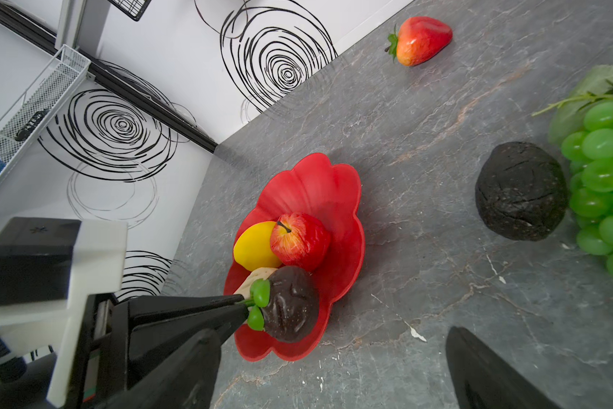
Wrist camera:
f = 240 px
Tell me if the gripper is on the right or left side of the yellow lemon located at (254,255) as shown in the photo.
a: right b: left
a
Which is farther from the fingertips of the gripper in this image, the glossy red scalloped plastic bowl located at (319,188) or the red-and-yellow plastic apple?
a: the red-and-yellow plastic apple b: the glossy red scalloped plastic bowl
b
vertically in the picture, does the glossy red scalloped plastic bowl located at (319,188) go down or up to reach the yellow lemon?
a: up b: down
b
